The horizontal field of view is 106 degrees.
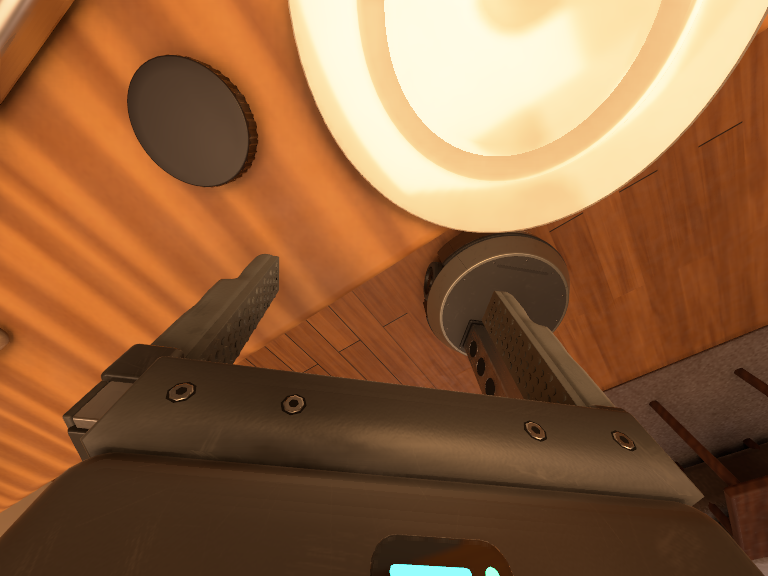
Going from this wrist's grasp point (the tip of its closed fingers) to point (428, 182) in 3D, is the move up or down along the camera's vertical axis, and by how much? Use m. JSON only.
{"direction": "up", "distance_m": 0.074}

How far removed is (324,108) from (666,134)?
0.719ft

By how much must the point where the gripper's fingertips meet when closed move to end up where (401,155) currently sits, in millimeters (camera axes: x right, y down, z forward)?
(10, -89, 39)

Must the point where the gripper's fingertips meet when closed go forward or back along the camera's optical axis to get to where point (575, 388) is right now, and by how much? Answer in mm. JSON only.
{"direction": "back", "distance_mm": 58}

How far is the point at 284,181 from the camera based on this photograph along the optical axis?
213 mm

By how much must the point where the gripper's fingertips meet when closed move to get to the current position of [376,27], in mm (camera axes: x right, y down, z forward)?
(-6, -150, 12)

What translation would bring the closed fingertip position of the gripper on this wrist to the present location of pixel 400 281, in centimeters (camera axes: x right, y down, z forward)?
(7.3, -3.0, 115.3)

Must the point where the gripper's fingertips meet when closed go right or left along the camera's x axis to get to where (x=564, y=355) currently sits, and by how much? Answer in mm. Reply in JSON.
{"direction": "right", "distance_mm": 68}

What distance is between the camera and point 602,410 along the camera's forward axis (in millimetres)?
71

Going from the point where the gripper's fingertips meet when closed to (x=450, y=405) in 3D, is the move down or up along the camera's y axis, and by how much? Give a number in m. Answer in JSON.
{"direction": "down", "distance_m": 0.024}

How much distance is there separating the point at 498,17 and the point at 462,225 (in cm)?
12.0

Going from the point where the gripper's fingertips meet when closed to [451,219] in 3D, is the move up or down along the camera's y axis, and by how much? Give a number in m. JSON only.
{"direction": "up", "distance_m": 0.051}

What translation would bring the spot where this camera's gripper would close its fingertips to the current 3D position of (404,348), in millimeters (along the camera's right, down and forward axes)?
(104, 311, 1342)

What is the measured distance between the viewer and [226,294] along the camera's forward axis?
4.13 inches

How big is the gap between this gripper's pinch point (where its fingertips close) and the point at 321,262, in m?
0.109

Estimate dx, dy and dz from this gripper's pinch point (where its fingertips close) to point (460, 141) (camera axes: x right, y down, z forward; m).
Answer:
(0.051, -0.101, 0.045)

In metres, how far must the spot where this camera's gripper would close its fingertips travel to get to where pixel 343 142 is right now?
0.104

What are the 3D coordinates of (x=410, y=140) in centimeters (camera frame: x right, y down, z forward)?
(1.7, -9.6, 18.9)

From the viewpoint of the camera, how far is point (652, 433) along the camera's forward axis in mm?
1851

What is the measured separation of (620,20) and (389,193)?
165mm
